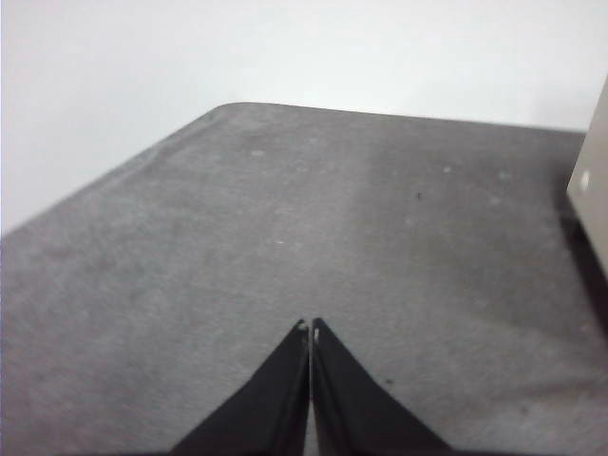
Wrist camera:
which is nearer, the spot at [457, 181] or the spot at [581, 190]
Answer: The spot at [581, 190].
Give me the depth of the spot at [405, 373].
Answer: About 25.9 cm.
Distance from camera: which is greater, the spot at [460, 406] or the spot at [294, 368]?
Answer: The spot at [460, 406].
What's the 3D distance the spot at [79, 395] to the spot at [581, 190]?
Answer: About 39.7 cm.
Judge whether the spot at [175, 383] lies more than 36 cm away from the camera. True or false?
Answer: False.
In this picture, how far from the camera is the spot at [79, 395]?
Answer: About 24.2 cm.
